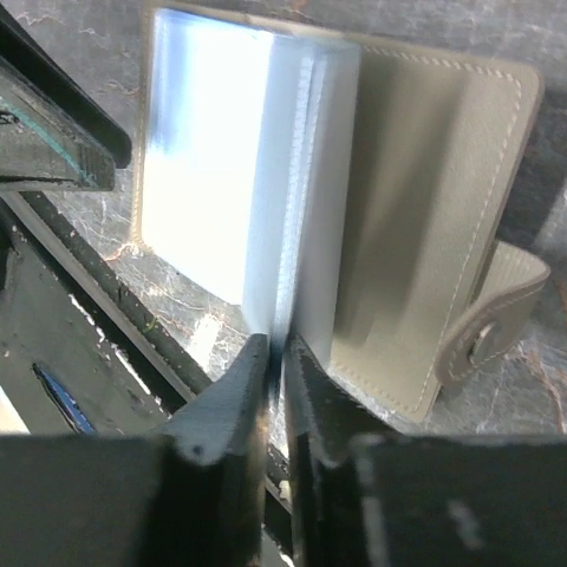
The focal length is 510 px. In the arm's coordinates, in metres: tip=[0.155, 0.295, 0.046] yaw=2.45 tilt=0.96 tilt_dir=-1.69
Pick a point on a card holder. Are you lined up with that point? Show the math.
Card holder: at (441, 286)
Spot straight below the gripper: (325, 328)
Gap right in the picture ≈ 0.039 m
Gap up in the picture ≈ 0.018 m
Picture right, in the arm's axes = (cos(yaw), sin(yaw)) = (cos(2.45), sin(2.45)) = (-0.770, 0.638)
Picture up, in the arm's axes = (-sin(yaw), cos(yaw)) = (-0.638, -0.770)
Move = gap right · picture right + gap up · picture up = 0.039 · (-0.770, 0.638) + 0.018 · (-0.638, -0.770) = (-0.042, 0.011) m
Target = tip + move = (0.155, 0.295) + (-0.042, 0.011) = (0.113, 0.306) m
Length of the move = √((-0.042)² + 0.011²) = 0.043 m
Lined up (within 0.02 m)? 0.043 ≥ 0.02, so no
